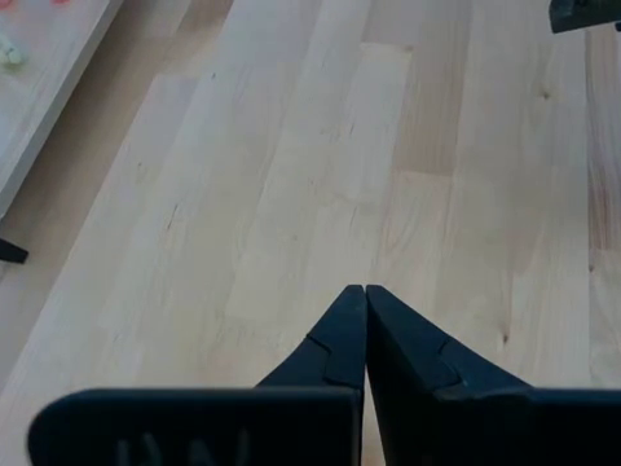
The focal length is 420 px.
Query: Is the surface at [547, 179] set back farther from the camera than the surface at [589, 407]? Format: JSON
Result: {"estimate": true}
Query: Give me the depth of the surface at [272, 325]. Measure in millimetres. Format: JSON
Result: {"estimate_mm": 283}
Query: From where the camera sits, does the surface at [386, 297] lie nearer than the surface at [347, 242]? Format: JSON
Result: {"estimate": true}
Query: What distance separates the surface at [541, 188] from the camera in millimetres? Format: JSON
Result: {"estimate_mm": 305}
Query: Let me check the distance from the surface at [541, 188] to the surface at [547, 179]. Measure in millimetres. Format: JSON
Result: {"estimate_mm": 10}
